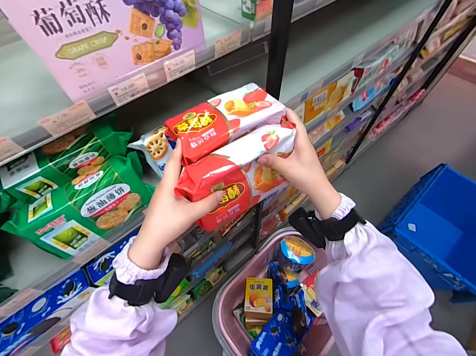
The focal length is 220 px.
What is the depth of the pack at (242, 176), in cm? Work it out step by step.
Endpoints: (176, 195), (295, 132)
Real size ~ 20.6 cm
Apparent size = sqrt((295 - 176)**2 + (195 - 132)**2) = 135 px
Depth = focal length * real size / apparent size = 220 * 20.6 / 135 = 33.6 cm
